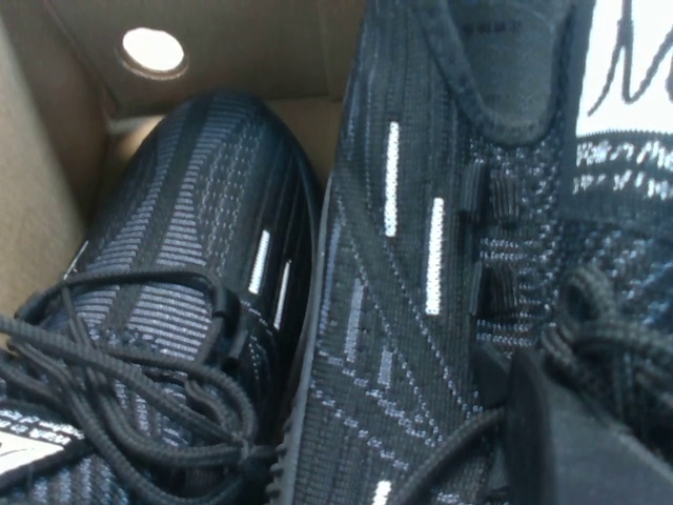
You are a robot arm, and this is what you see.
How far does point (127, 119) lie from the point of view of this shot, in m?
0.291 meters
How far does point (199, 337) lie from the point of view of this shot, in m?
0.180 meters
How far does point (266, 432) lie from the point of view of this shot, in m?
0.186 meters
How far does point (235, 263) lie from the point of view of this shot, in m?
0.198 meters
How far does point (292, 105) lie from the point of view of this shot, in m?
0.282 meters
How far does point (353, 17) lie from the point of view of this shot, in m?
0.239 meters
